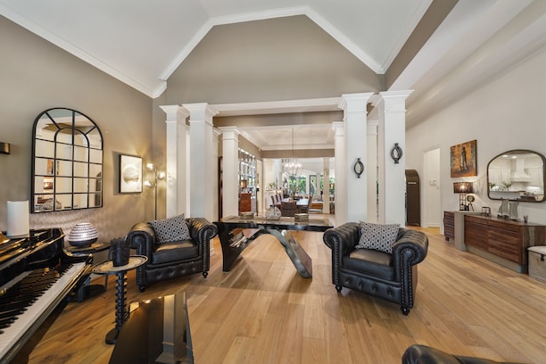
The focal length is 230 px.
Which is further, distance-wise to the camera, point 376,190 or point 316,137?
point 316,137

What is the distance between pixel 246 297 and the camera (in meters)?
2.64

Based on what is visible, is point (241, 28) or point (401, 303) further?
point (241, 28)

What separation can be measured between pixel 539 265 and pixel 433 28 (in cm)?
337

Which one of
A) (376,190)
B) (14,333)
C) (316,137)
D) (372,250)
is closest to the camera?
(14,333)

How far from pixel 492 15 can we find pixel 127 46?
198 inches

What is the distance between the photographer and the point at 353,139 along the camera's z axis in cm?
369

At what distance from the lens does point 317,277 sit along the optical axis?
320 cm

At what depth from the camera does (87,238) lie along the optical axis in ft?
9.16

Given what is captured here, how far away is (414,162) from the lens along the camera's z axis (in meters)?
6.98

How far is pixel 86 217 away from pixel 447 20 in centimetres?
483

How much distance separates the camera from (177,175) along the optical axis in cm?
424

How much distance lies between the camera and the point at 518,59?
3.54 meters

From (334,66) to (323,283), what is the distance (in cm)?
331

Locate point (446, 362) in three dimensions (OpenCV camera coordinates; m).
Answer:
(0.66, 0.68, 0.85)

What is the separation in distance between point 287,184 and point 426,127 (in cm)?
966

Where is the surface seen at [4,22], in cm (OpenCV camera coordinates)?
(-279, -166, 241)

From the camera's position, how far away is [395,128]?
351cm

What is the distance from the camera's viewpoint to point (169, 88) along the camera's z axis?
4214 mm

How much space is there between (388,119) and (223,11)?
3.13m

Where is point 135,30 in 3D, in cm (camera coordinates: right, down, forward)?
(-201, -221, 335)

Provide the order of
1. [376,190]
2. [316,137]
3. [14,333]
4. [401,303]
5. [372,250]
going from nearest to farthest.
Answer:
[14,333]
[401,303]
[372,250]
[376,190]
[316,137]

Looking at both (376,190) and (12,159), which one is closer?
(12,159)
